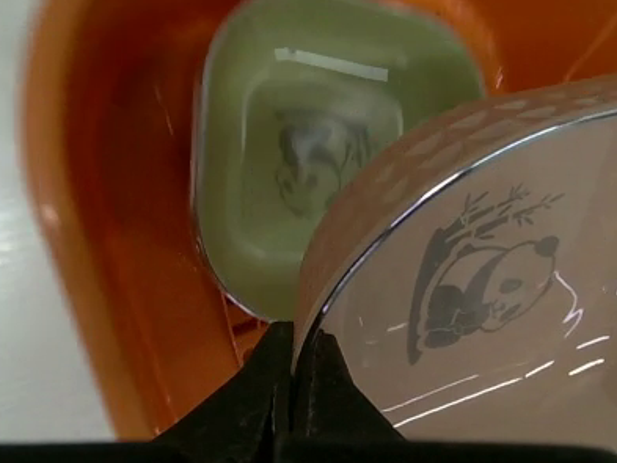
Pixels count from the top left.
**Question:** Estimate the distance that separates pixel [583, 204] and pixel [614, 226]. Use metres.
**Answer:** My estimate is 0.017 metres.

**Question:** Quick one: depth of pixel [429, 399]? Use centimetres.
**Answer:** Looks like 18.9 centimetres.

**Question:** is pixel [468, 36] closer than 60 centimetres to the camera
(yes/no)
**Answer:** yes

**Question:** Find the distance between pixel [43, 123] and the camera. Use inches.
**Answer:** About 6.0 inches from the camera.

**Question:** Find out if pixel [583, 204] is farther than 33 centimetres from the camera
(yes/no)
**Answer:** no

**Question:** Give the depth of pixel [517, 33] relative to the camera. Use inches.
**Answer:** 12.0 inches, roughly.

